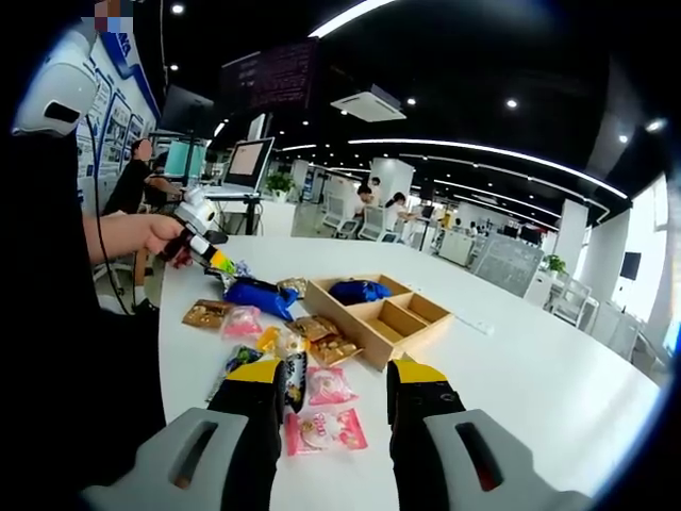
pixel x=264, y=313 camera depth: 0.34 metres.
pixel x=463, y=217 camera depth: 5.19 metres.
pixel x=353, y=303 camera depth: 0.38 metres.
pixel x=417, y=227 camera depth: 3.72 metres.
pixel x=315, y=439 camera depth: 0.14 metres.
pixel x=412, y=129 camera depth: 3.78 metres.
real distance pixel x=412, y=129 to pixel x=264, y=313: 4.68 metres.
